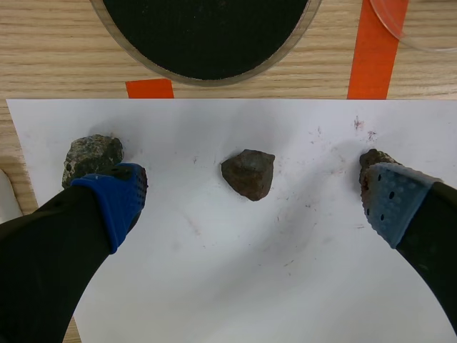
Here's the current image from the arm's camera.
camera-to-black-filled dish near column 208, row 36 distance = 11.6 centimetres
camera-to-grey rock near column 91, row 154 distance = 11.8 centimetres
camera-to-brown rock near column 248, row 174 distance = 12.6 centimetres
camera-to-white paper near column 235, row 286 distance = 17.9 centimetres
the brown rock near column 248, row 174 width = 2.5 centimetres
